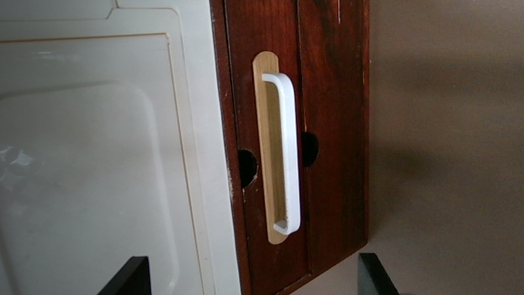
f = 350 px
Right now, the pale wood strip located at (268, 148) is 8 in from the gripper tips.
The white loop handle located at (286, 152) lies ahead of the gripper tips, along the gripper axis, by 7 in.
